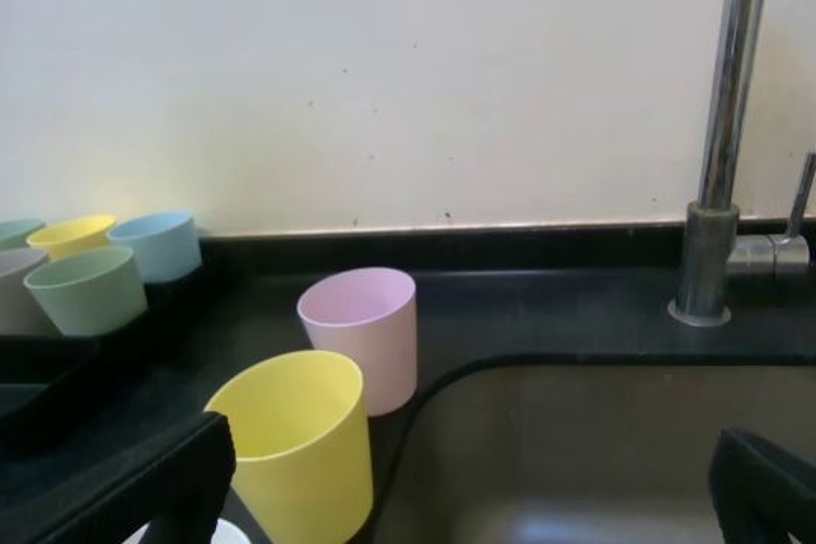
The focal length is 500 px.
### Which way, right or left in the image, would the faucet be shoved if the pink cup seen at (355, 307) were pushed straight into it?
Right.

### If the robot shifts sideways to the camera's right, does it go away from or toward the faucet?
Toward.

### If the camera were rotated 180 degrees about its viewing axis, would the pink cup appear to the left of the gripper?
No.

